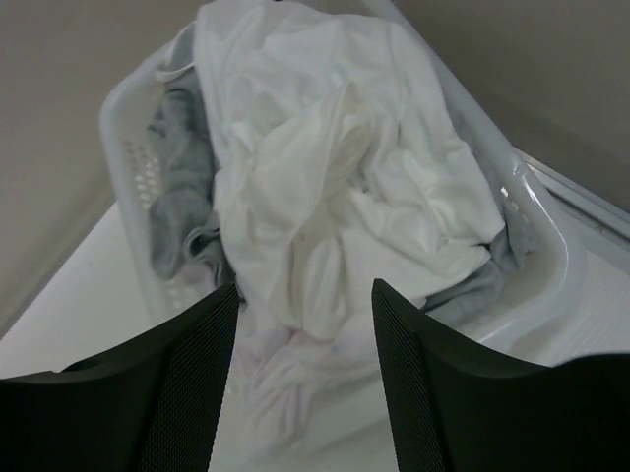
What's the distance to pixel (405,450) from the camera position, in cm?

10 centimetres, roughly.

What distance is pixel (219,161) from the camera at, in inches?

Roughly 12 inches from the viewpoint.

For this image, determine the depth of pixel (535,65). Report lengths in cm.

Somewhere near 25 centimetres.

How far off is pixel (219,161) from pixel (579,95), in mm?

249 millimetres or so.

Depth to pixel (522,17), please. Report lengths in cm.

About 23 centimetres.

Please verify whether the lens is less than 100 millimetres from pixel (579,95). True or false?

False

